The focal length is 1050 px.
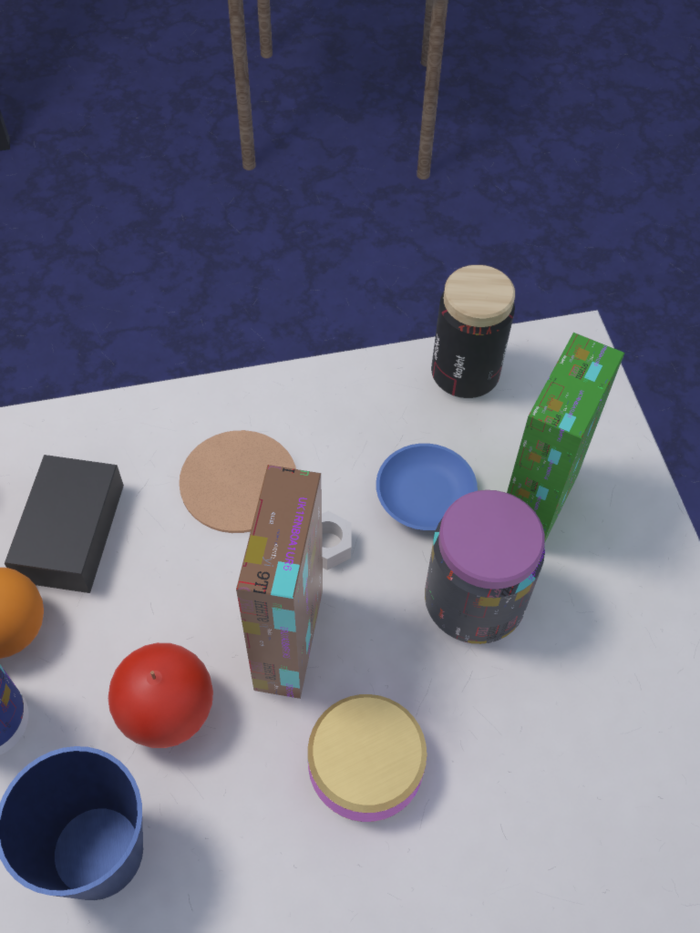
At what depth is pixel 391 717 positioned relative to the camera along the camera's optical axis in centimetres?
75.9

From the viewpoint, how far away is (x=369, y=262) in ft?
7.08

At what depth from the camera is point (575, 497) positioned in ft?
2.95

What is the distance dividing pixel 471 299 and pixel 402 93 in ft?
5.68

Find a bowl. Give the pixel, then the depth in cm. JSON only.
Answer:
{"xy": [423, 484], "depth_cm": 90.0}

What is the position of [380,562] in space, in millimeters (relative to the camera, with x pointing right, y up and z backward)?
(25, -79, -864)

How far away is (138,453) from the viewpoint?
3.006 feet

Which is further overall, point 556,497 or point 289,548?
point 556,497

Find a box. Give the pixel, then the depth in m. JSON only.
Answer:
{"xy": [283, 579], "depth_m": 0.654}

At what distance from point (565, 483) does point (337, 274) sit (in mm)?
1432

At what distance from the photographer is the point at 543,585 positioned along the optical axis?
2.807 feet

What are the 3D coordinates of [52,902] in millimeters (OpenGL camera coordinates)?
(-204, -299, -722)

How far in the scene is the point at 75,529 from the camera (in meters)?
0.84

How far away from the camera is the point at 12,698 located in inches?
29.52

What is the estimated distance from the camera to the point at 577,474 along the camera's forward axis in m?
0.89

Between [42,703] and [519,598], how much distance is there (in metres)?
0.37

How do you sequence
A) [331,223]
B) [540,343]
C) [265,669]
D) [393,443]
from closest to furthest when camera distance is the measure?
[265,669]
[393,443]
[540,343]
[331,223]

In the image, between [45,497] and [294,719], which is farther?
[45,497]

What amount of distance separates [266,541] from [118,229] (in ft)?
5.50
